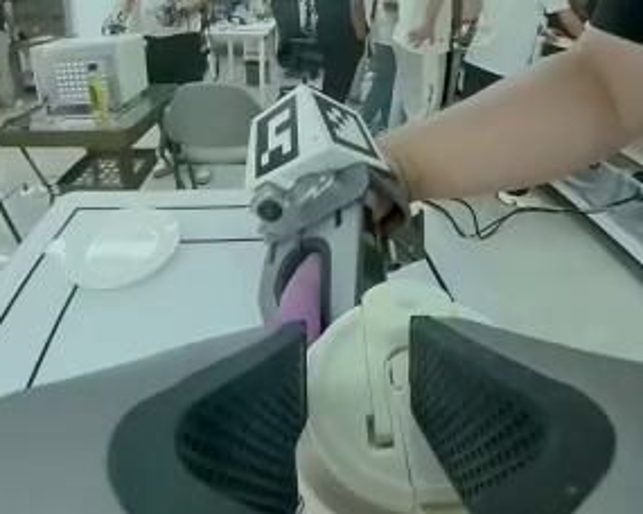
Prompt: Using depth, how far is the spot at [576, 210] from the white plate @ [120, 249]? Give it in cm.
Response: 236.3 cm

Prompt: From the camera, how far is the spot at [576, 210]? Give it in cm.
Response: 184.1 cm

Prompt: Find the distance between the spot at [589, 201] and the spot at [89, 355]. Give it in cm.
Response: 232.9 cm

